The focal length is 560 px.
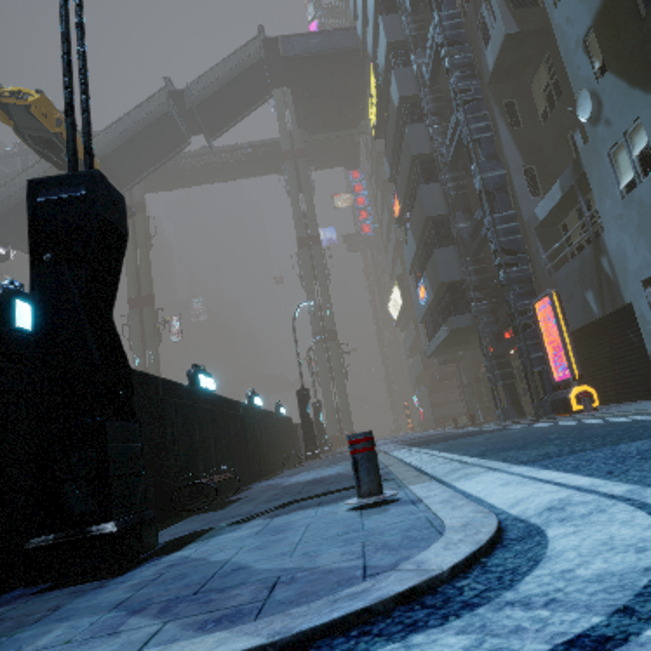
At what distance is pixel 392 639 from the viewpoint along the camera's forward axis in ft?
5.71

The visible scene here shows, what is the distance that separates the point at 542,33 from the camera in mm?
18564

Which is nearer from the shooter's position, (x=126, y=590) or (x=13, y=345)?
(x=126, y=590)

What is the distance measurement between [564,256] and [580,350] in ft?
11.7

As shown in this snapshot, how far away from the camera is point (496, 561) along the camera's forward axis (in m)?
2.32

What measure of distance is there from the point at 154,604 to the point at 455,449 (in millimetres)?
8286

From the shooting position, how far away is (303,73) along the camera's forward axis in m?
39.1

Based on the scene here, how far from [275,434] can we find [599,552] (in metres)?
17.3

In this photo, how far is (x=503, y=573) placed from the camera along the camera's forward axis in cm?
215

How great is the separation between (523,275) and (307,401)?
37.3 feet

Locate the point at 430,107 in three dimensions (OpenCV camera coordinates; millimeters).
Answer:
(4657, -9593, 23343)

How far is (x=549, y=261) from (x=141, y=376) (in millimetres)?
15519

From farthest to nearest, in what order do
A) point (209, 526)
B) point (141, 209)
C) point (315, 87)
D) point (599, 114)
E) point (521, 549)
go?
1. point (141, 209)
2. point (315, 87)
3. point (599, 114)
4. point (209, 526)
5. point (521, 549)

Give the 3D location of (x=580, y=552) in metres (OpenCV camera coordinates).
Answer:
(0.97, 0.85, 2.07)

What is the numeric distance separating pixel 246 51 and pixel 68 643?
4053cm

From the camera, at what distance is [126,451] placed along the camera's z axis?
449 cm

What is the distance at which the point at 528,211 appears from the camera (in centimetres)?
2014

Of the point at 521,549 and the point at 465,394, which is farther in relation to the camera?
the point at 465,394

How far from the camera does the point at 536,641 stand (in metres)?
1.41

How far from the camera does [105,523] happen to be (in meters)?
4.08

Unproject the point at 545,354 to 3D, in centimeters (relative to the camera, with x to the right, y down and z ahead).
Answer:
(656, 82, 1600)

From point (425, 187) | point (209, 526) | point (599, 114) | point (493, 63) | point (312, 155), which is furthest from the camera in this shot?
point (312, 155)

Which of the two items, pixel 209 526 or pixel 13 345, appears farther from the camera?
pixel 209 526
